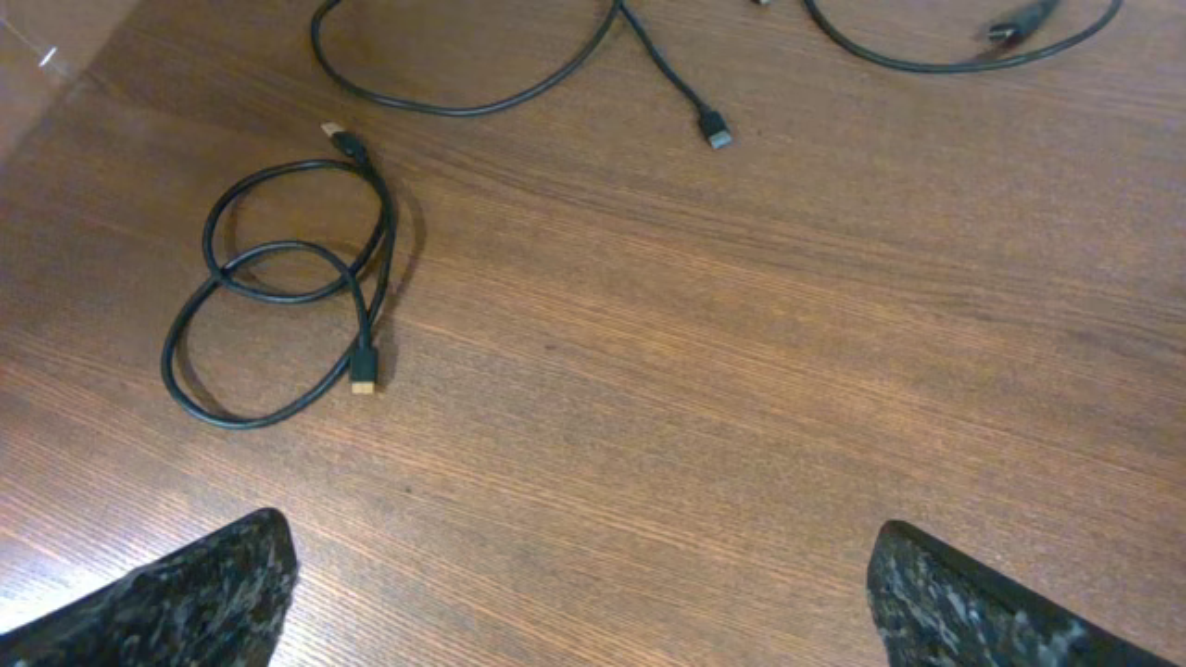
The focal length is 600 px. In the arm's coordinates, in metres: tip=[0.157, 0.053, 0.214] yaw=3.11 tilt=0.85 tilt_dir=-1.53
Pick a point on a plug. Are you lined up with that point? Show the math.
Plug: pixel (364, 360)
Where the gripper would land if lowered vertically: (625, 572)
Gap right in the picture: about -0.150 m
Gap up in the picture: about 0.111 m
Picture right, in the arm's axes = (cos(yaw), sin(yaw)) = (cos(3.11), sin(3.11)) = (-1.000, 0.032)
Picture up, in the arm's axes = (-sin(yaw), cos(yaw)) = (-0.032, -1.000)
Move = gap right * picture right + gap up * picture up = -0.150 * (-1.000, 0.032) + 0.111 * (-0.032, -1.000) = (0.146, -0.116) m
Target = tip + move = (0.157, 0.053) + (0.146, -0.116) = (0.303, -0.063) m
Length of the move = sqrt(0.146^2 + (-0.116)^2) = 0.186 m
Lined up (within 0.02 m)? 0.186 >= 0.02, so no
